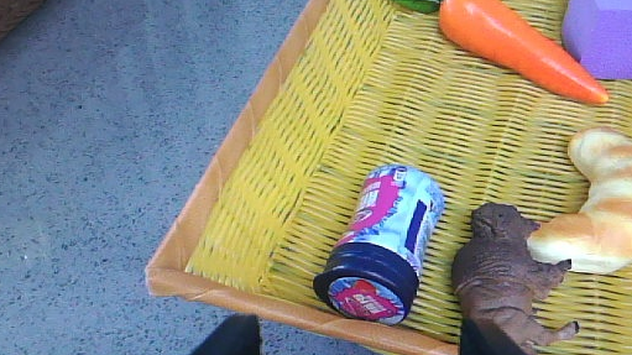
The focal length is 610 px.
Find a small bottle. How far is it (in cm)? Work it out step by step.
Pixel: (367, 282)
Endpoints: (350, 226), (421, 263)
Size in pixels = sqrt((421 - 350)**2 + (263 - 226)**2) = 80 px
Real size ~ 4.0 cm
Depth = focal length * real size / size in pixels = 610 * 4.0 / 80 = 30.5 cm
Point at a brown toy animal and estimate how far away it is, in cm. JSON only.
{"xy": [496, 277], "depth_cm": 31.3}
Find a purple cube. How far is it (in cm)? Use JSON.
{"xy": [626, 8], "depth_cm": 41.0}
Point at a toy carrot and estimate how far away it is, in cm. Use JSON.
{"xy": [475, 17], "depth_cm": 44.6}
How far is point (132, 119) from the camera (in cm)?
42.5
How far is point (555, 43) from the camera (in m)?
0.48
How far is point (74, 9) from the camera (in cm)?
49.8
